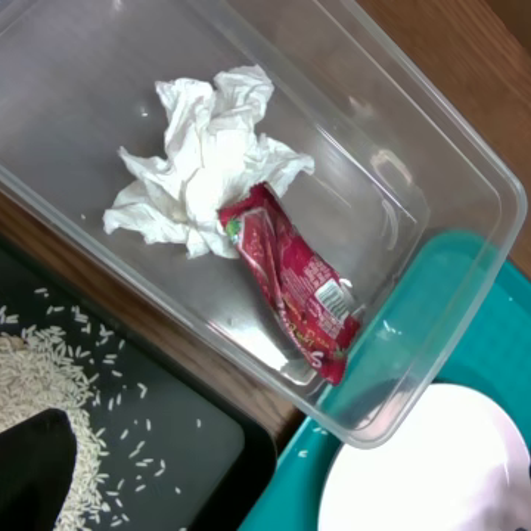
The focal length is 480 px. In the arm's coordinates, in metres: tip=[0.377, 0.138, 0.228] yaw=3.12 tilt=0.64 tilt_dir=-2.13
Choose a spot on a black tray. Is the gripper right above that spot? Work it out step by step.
Black tray: at (217, 455)
Where the gripper would land: (173, 345)
Error right in the picture ≈ 0.030 m
Error up in the picture ≈ -0.072 m
Picture right, in the arm's axes = (cos(yaw), sin(yaw)) = (cos(3.12), sin(3.12)) = (-1.000, 0.022)
Picture up, in the arm's axes = (-sin(yaw), cos(yaw)) = (-0.022, -1.000)
Move = error right × picture right + error up × picture up = 0.030 × (-1.000, 0.022) + (-0.072) × (-0.022, -1.000) = (-0.028, 0.073) m
New position = tip + move = (0.377, 0.138) + (-0.028, 0.073) = (0.349, 0.211) m
Length of the move = √((-0.028)² + 0.073²) = 0.078 m
Lined up (within 0.02 m)? 0.078 ≥ 0.02, so no
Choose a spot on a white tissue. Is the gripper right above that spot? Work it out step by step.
White tissue: at (220, 161)
Where the gripper would land: (173, 345)
Error right in the picture ≈ 0.016 m
Error up in the picture ≈ 0.109 m
Picture right, in the arm's axes = (cos(yaw), sin(yaw)) = (cos(3.12), sin(3.12)) = (-1.000, 0.022)
Picture up, in the arm's axes = (-sin(yaw), cos(yaw)) = (-0.022, -1.000)
Move = error right × picture right + error up × picture up = 0.016 × (-1.000, 0.022) + 0.109 × (-0.022, -1.000) = (-0.018, -0.109) m
New position = tip + move = (0.377, 0.138) + (-0.018, -0.109) = (0.359, 0.029) m
Length of the move = √((-0.018)² + (-0.109)²) = 0.110 m
Lined up (within 0.02 m)? 0.110 ≥ 0.02, so no
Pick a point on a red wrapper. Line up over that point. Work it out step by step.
Red wrapper: at (298, 280)
Where the gripper would land: (173, 345)
Error right in the picture ≈ 0.073 m
Error up in the picture ≈ 0.044 m
Picture right, in the arm's axes = (cos(yaw), sin(yaw)) = (cos(3.12), sin(3.12)) = (-1.000, 0.022)
Picture up, in the arm's axes = (-sin(yaw), cos(yaw)) = (-0.022, -1.000)
Move = error right × picture right + error up × picture up = 0.073 × (-1.000, 0.022) + 0.044 × (-0.022, -1.000) = (-0.074, -0.042) m
New position = tip + move = (0.377, 0.138) + (-0.074, -0.042) = (0.303, 0.096) m
Length of the move = √((-0.074)² + (-0.042)²) = 0.085 m
Already lined up (within 0.02 m)? 0.085 ≥ 0.02, so no
